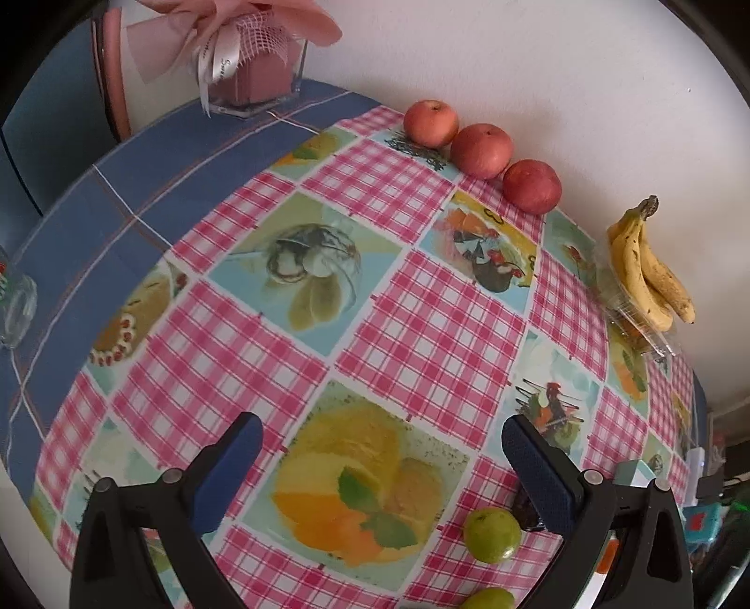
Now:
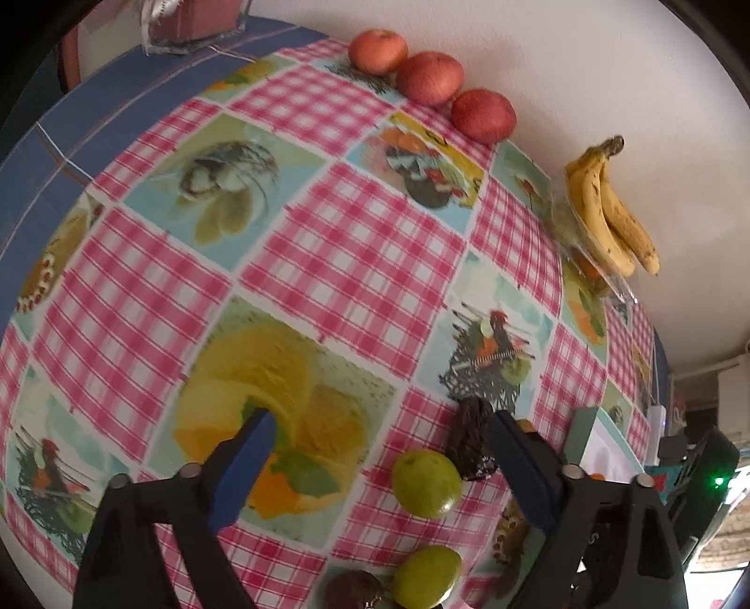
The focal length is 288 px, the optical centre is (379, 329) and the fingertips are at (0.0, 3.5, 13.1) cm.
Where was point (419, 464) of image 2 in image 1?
[488, 519]
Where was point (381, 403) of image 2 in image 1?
[456, 470]
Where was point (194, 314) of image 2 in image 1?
[293, 394]
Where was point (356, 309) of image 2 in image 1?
[436, 391]
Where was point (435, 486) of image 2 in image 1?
[499, 538]
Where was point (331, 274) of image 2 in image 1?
[415, 360]
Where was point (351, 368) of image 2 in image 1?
[433, 442]
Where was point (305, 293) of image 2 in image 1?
[394, 378]
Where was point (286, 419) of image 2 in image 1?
[377, 484]
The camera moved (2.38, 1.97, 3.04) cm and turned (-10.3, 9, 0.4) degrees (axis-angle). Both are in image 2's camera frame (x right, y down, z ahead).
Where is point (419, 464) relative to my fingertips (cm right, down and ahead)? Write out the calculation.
Same point in image 1: (488, 519)
Lens distortion: too large to triangulate
Estimated depth: about 14.3 cm
Right of the camera: about 2.1 cm
Down from the camera: about 7.3 cm
From the fingertips = (right, down, depth) - fingertips = (2.1, 7.3, 14.3) - (0.0, 3.5, 13.1) = (2.1, 3.8, 1.2) cm
Between the fingers? no
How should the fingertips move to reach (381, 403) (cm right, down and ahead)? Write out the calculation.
Same point in image 1: (456, 470)
Lens distortion: too large to triangulate
Estimated depth: about 17.2 cm
Right of the camera = (x - centre x) * depth / focal length = (381 - 379) * 17.2 / 288 = 0.1 cm
Down from the camera = (y - centre y) * depth / focal length = (403 - 329) * 17.2 / 288 = 4.4 cm
From the fingertips = (right, down, depth) - fingertips = (0.1, 4.4, 17.2) - (0.0, 3.5, 13.1) = (0.1, 0.9, 4.1) cm
Between the fingers? no
